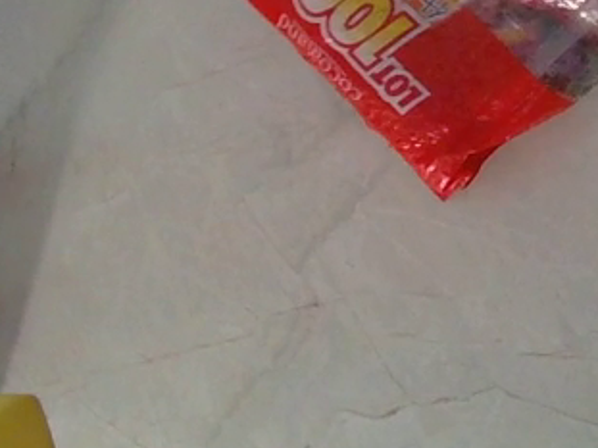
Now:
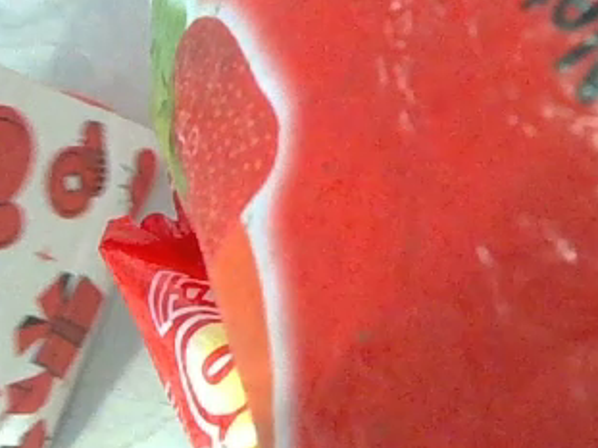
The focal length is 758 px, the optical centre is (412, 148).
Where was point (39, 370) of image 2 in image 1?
out of view
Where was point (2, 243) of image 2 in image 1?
out of view
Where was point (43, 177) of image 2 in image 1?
out of view
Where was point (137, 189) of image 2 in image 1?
out of view
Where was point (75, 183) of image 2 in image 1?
out of view
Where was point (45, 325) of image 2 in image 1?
out of view
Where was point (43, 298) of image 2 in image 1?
out of view
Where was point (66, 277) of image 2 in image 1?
out of view
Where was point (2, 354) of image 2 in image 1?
out of view
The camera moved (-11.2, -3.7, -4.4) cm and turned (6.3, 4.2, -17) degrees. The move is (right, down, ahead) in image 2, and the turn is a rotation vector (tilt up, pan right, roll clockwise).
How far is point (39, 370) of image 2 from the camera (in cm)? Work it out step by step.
Match in image 1: out of view, so can't triangulate
Estimated depth ≈ 36.7 cm
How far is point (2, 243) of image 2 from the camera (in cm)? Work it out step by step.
Match in image 1: out of view, so can't triangulate
Estimated depth ≈ 32.9 cm
